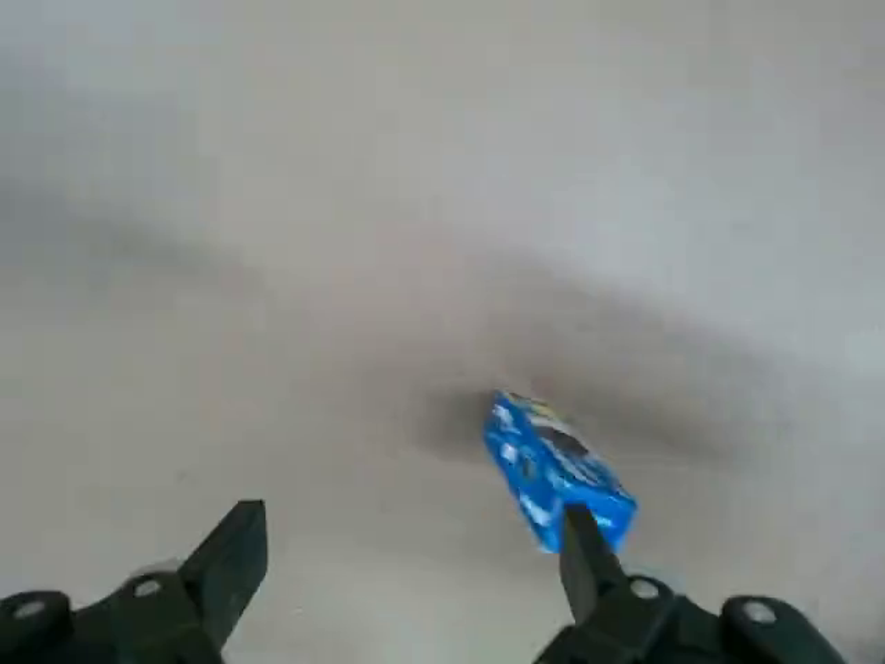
> State the distance between the gripper fingertips and the box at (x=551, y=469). Give it in m.
0.244 meters
